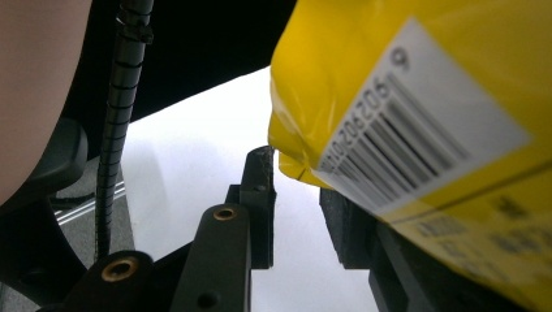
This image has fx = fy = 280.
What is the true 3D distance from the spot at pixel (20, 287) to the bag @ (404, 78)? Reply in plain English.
The direct distance between the spot at pixel (20, 287) and the bag @ (404, 78) works out to 40.6 centimeters.
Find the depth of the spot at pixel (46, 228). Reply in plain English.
The spot at pixel (46, 228) is at a depth of 27.8 centimeters.
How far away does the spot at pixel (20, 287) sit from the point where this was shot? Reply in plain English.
The range from the camera to the spot at pixel (20, 287) is 29.2 centimeters.
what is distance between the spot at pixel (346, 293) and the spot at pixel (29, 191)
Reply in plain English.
Measured in 3D, the distance from the spot at pixel (346, 293) to the spot at pixel (29, 191) is 24.5 centimeters.
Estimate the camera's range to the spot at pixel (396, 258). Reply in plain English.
The camera sees the spot at pixel (396, 258) at a depth of 6.3 centimeters.
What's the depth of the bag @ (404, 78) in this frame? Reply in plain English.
The bag @ (404, 78) lies at roughly 4.4 centimeters from the camera.
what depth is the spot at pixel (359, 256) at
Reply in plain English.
The range from the camera to the spot at pixel (359, 256) is 8.3 centimeters.
